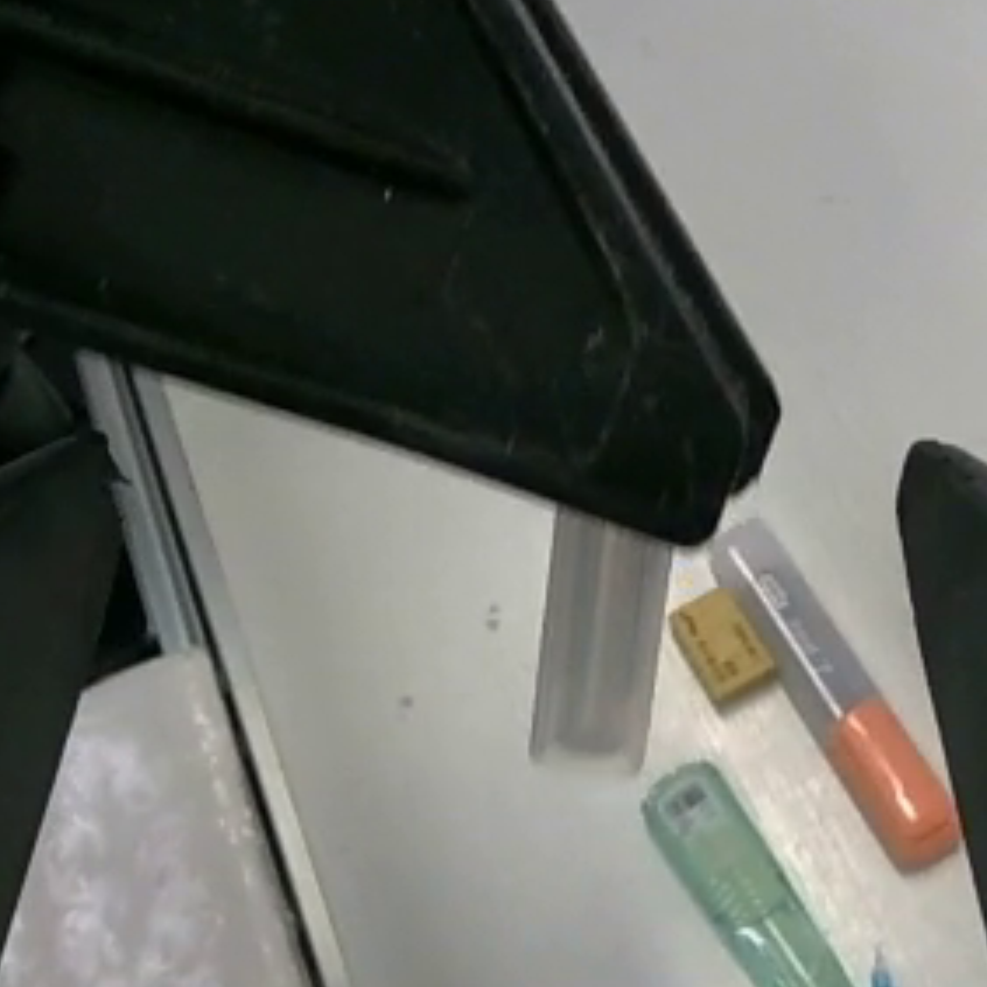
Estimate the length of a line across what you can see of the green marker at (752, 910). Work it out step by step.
Physical span ≈ 2.6 cm
Endpoints: (715, 934), (792, 885)
Apparent span = √((792 - 715)² + (934 - 885)²) = 91 px
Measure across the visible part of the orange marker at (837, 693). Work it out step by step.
Physical span ≈ 11.8 cm
Endpoints: (736, 529), (939, 860)
Apparent span = √((939 - 736)² + (860 - 529)²) = 388 px
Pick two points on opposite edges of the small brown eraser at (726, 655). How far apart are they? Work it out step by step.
Physical span ≈ 3.4 cm
Endpoints: (694, 601), (750, 694)
Apparent span = √((750 - 694)² + (694 - 601)²) = 109 px
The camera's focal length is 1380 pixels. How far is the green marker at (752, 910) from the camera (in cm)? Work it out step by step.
Distance = focal length × physical span / apparent span = 1380 × 2.6 / 91 = 39.4 cm
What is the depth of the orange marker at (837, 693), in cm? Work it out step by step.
Distance = focal length × physical span / apparent span = 1380 × 11.8 / 388 = 42.0 cm
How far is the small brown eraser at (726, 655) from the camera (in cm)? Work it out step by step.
Distance = focal length × physical span / apparent span = 1380 × 3.4 / 109 = 43.0 cm
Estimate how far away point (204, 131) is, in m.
0.122
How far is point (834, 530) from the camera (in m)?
0.469
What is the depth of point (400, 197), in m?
0.121
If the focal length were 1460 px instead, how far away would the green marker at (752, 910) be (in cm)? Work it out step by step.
Distance = focal length × physical span / apparent span = 1460 × 2.6 / 91 = 41.7 cm
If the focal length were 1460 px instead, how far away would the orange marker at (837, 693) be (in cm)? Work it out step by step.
Distance = focal length × physical span / apparent span = 1460 × 11.8 / 388 = 44.4 cm
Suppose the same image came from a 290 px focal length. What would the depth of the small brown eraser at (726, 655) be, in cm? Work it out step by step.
Distance = focal length × physical span / apparent span = 290 × 3.4 / 109 = 9.0 cm
